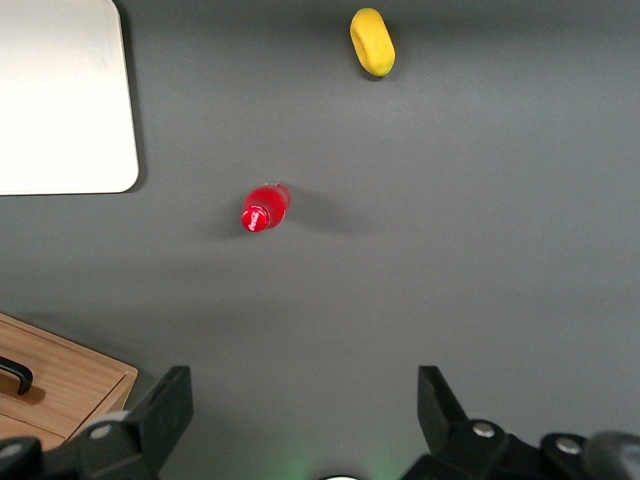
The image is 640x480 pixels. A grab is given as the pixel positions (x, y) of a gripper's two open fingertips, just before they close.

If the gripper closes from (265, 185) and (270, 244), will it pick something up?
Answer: Yes

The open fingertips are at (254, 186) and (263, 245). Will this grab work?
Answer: Yes

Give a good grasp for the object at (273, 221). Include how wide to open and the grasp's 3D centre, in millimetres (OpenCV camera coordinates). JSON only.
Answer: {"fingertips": [[227, 209], [290, 216]], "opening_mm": 75, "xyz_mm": [-78, -33, 461]}

